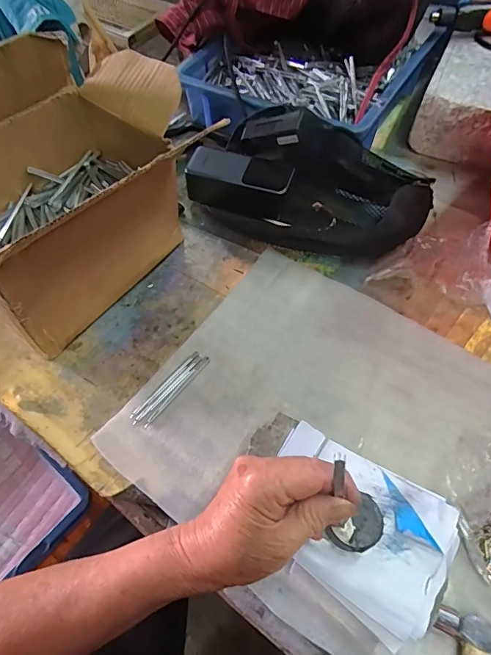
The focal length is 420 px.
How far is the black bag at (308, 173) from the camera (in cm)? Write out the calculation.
Edge pixels: (197, 147), (390, 251)
True size ≈ 26.9 cm
Size in the image = √((390 - 197)² + (251 - 147)²) = 219 px
Depth = focal length × true size / size in the image = 420 × 26.9 / 219 = 51.6 cm
